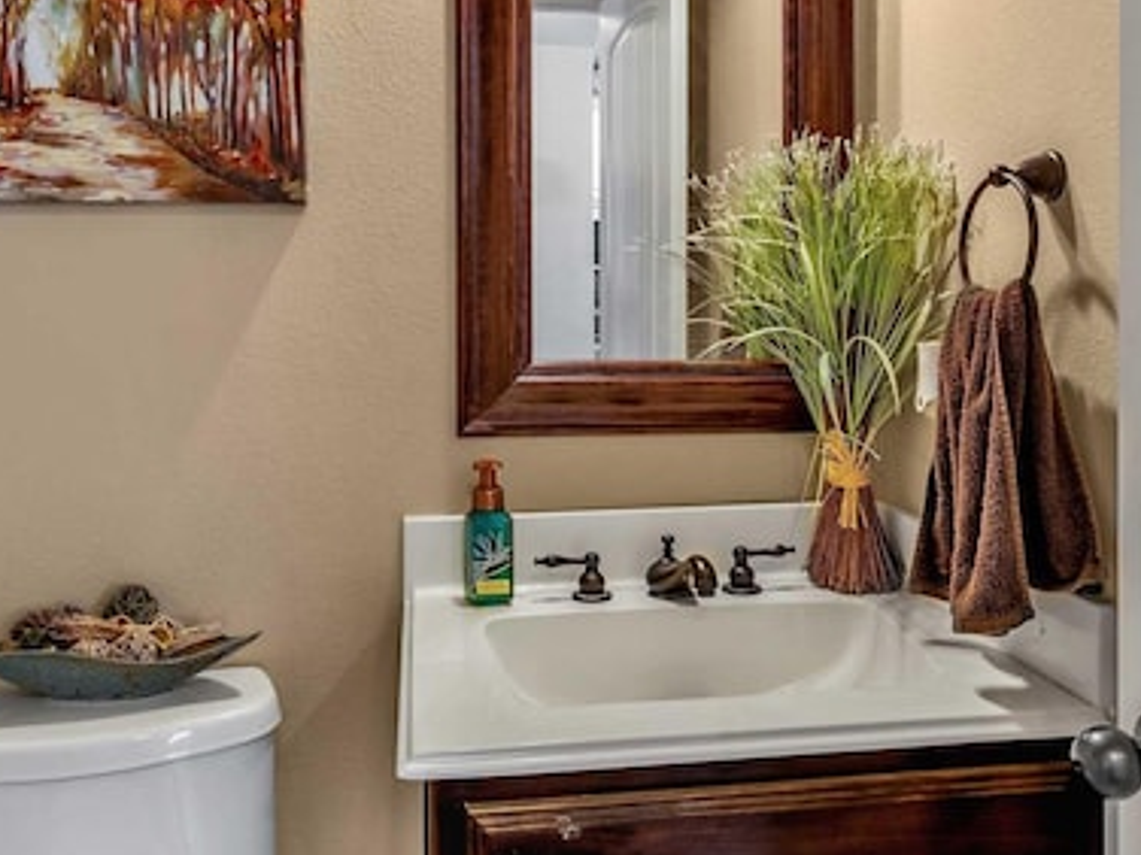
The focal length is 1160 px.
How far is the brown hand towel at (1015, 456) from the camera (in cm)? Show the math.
Opposite edges: (1022, 278), (972, 633)
Physical size ≈ 35.4 cm
Size in the image = sqrt((1022 - 972)^2 + (633 - 278)^2) = 359 px
Depth = focal length * physical size / size in the image = 1160 * 35.4 / 359 = 114.4 cm
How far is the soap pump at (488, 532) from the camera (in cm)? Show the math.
Opposite edges: (488, 458), (488, 606)
Physical size ≈ 19.7 cm
Size in the image = 606 - 458 = 148 px
Depth = focal length * physical size / size in the image = 1160 * 19.7 / 148 = 154.4 cm
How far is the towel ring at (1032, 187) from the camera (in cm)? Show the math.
Opposite edges: (1060, 152), (962, 285)
Physical size ≈ 17.7 cm
Size in the image = sqrt((1060 - 962)^2 + (285 - 152)^2) = 165 px
Depth = focal length * physical size / size in the image = 1160 * 17.7 / 165 = 124.4 cm
